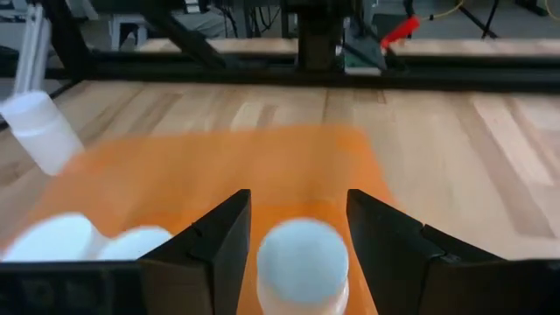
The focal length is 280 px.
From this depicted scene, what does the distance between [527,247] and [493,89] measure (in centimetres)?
21.7

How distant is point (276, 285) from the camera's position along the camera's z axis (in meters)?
0.104

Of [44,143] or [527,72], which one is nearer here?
[44,143]

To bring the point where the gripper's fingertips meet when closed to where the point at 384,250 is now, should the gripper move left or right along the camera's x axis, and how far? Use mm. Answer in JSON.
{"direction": "right", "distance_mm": 19}

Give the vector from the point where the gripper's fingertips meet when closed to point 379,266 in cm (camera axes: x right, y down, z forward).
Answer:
(1.9, 1.3, -2.7)

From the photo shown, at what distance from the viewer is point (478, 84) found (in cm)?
33.0

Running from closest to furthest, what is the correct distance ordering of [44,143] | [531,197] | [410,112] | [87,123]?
[531,197], [44,143], [410,112], [87,123]

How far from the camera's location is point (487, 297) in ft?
0.152

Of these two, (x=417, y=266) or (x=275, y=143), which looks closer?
(x=417, y=266)

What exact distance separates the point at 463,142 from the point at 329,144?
0.126m

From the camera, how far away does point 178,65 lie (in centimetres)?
41.0

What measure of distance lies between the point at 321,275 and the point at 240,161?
0.569ft

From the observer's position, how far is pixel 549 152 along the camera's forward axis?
248 mm

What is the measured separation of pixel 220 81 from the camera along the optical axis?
39.2cm

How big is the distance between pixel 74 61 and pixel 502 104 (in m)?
0.563

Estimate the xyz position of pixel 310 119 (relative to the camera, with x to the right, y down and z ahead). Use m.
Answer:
(0.036, -0.040, 0.314)

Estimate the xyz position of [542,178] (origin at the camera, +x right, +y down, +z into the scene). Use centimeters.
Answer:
(21.2, 1.8, 22.6)

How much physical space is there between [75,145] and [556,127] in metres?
0.463

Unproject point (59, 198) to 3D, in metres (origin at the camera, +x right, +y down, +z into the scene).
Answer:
(-0.189, 0.037, 0.245)

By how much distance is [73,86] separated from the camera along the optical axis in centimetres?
42.7

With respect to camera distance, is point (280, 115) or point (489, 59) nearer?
point (280, 115)

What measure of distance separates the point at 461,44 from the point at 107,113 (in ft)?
1.722

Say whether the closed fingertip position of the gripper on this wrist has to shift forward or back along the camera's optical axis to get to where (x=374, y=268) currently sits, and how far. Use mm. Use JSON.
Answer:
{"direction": "back", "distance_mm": 25}

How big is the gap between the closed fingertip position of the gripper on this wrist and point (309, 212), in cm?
11.1

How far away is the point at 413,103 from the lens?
1.066 ft

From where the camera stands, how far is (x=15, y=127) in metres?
0.234

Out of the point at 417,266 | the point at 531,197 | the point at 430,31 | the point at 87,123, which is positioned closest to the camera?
the point at 417,266
